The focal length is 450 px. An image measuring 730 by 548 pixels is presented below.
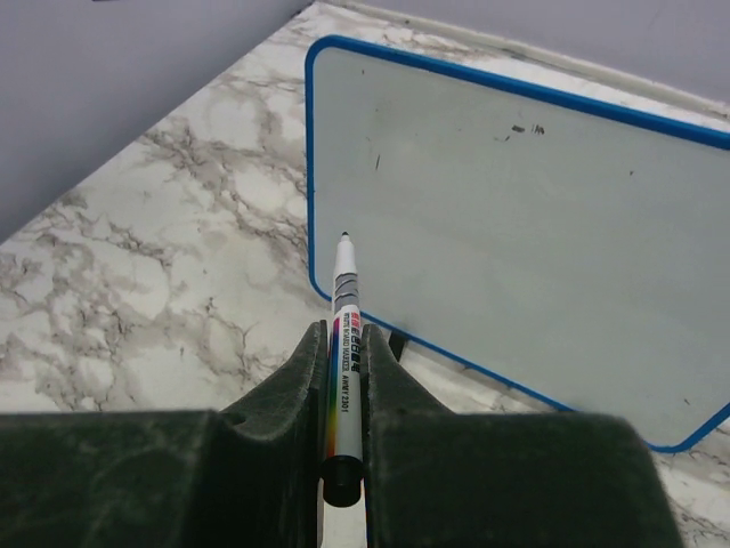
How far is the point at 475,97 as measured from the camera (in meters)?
0.23

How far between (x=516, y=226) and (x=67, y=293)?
420 millimetres

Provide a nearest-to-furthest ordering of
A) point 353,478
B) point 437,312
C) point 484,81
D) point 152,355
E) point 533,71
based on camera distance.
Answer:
point 353,478 → point 484,81 → point 437,312 → point 152,355 → point 533,71

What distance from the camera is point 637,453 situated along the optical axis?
0.108ft

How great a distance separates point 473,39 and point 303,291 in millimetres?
453

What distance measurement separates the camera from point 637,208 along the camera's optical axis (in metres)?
0.22

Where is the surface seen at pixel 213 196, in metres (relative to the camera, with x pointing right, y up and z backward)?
(-0.169, 0.088, -0.488)

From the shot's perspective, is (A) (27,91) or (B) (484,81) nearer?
(B) (484,81)

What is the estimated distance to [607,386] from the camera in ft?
0.96

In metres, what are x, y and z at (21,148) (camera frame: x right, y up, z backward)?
(-0.384, 0.141, -0.488)

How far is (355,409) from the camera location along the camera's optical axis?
4.25 inches

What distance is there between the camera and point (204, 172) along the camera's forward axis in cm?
50.9

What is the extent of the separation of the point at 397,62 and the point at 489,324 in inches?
7.13

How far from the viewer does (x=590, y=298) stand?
0.26 meters

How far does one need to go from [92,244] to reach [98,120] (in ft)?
0.60

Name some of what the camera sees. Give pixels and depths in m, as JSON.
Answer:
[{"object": "slim white marker", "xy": [343, 287], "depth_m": 0.171}, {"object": "whiteboard", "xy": [514, 228], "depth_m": 0.262}]

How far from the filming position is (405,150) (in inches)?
10.53

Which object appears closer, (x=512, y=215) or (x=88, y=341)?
(x=512, y=215)
